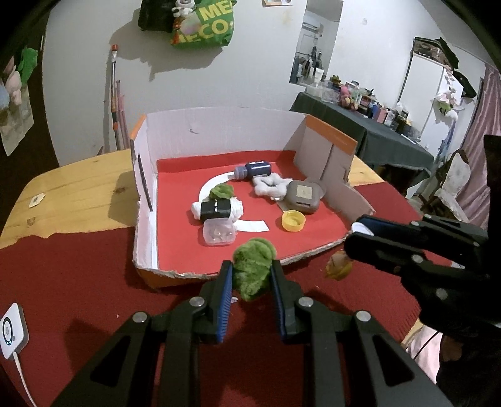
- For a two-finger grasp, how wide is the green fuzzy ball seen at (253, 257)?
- 2.1 cm
